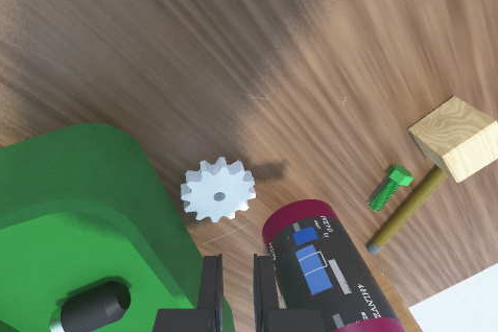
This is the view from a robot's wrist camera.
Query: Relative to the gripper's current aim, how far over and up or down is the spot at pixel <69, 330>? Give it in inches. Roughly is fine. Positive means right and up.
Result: [-4, -4]
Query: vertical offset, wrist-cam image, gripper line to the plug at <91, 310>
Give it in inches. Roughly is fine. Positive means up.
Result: -3
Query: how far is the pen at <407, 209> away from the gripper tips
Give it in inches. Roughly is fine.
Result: 6
